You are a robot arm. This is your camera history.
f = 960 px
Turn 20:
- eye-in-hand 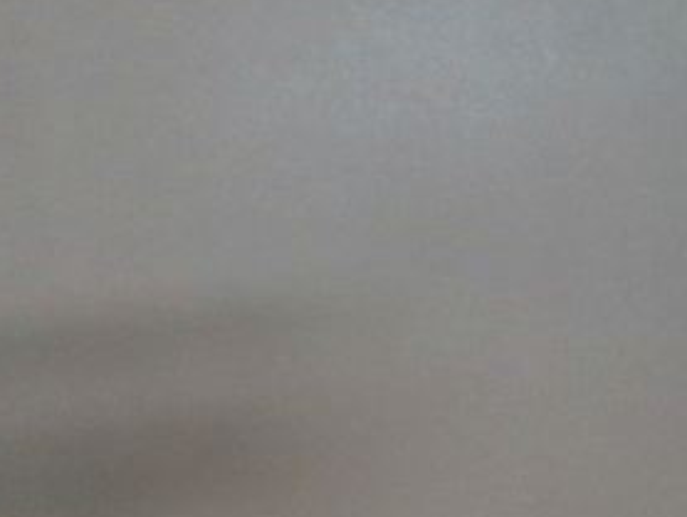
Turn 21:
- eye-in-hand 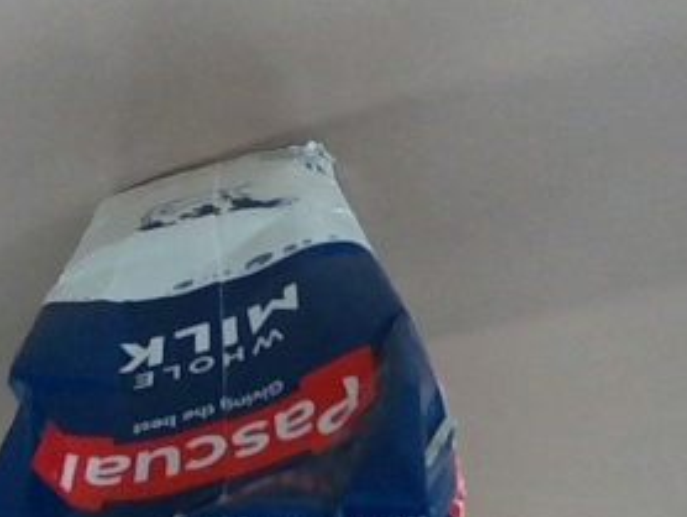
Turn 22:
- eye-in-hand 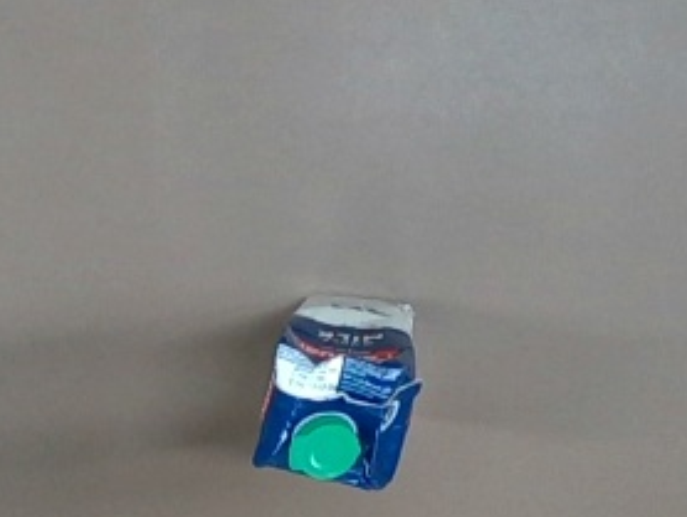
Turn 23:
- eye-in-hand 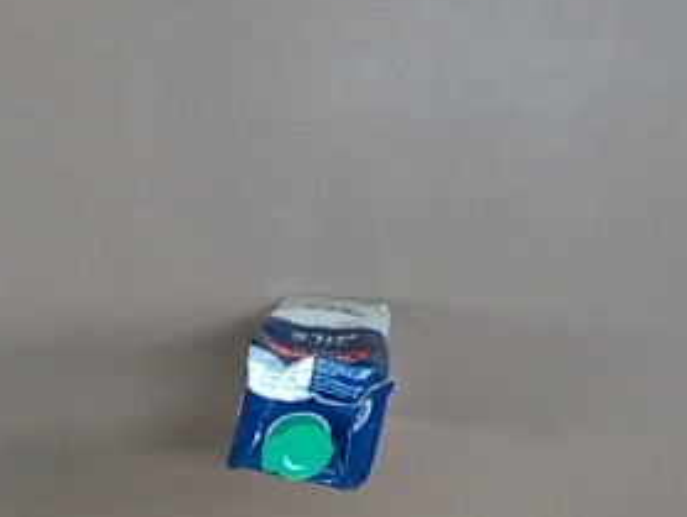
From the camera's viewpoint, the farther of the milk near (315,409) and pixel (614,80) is pixel (614,80).
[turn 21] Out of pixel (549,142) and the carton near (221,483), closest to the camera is the carton near (221,483).
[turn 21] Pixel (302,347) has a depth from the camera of 16.4 centimetres.
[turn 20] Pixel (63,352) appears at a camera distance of 61.8 centimetres.
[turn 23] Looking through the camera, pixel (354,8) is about 63.8 centimetres away.
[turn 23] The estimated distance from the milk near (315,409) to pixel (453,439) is 23.1 centimetres.
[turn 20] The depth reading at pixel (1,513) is 62.8 centimetres.
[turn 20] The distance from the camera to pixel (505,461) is 63.8 centimetres.
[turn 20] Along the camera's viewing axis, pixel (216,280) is 61.8 centimetres out.
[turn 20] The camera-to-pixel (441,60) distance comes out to 60.9 centimetres.
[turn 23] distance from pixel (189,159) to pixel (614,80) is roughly 28.9 centimetres
